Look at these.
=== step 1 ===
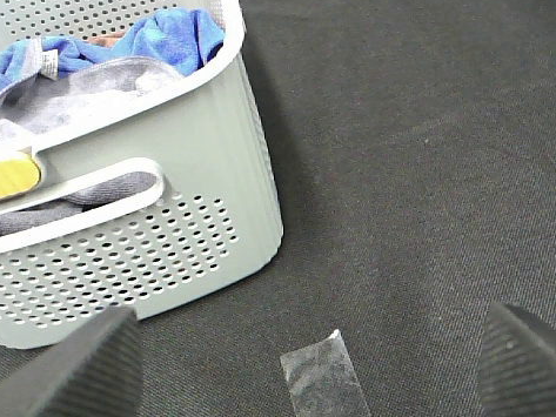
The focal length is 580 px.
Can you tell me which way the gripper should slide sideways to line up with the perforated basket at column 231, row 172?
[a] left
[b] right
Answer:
[a] left
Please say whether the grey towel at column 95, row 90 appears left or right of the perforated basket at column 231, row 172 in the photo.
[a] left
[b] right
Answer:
[a] left
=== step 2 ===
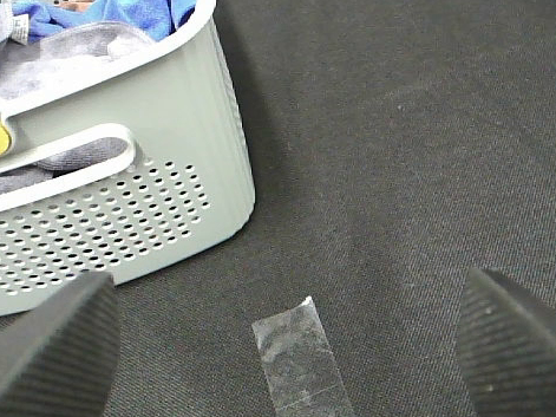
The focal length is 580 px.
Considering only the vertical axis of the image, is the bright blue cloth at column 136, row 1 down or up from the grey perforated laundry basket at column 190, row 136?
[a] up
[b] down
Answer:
[a] up
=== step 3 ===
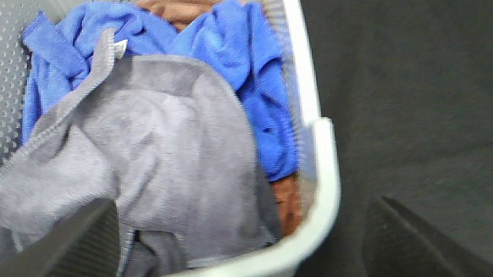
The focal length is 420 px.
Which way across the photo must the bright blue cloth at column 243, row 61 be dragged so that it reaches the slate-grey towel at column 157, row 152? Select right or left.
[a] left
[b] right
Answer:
[a] left
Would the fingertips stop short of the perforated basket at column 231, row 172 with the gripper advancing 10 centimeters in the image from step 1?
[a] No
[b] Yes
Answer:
[b] Yes
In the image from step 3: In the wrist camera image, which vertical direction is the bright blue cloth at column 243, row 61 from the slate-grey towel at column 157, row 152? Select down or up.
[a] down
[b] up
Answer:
[b] up
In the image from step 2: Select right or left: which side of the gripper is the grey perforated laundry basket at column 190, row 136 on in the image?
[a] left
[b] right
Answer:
[a] left
